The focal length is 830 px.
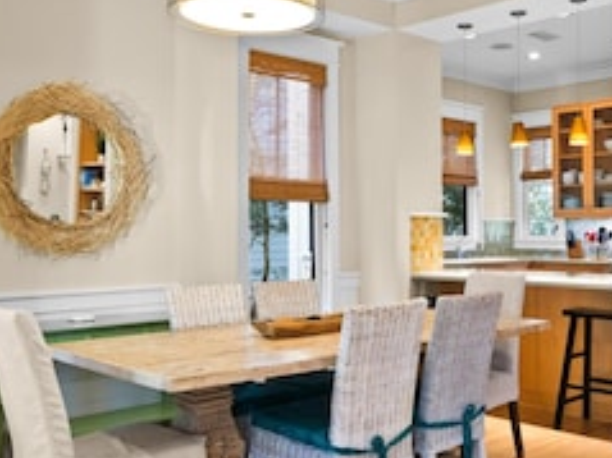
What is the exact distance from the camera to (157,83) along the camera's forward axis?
4930 mm

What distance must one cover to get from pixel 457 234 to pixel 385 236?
2.92 meters

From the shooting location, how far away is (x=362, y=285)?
5.89 m

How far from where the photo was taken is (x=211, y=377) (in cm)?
255

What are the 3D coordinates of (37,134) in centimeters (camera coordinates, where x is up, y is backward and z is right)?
(47, -445, -136)

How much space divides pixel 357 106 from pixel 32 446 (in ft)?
12.7

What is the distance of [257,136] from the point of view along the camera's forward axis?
5459mm

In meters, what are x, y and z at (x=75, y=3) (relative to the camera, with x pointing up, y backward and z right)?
(1.19, -4.65, -1.21)

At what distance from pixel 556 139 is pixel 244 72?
3.87 m

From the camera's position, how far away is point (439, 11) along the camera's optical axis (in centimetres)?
541

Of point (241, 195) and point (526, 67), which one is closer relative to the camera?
point (241, 195)

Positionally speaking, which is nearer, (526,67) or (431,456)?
(431,456)

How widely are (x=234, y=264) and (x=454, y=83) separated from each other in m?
4.28

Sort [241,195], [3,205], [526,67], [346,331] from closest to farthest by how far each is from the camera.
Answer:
1. [346,331]
2. [3,205]
3. [241,195]
4. [526,67]

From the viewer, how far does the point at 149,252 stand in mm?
4865

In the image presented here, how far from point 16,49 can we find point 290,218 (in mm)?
2095

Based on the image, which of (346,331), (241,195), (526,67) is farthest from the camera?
(526,67)

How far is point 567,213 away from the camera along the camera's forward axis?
7.90 metres

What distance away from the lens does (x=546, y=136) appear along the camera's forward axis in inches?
344

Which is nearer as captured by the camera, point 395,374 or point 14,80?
point 395,374

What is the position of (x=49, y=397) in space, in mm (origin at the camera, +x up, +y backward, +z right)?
(-506, -2497, -750)

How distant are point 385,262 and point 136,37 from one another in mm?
2192

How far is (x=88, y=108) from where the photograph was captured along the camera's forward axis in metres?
4.62
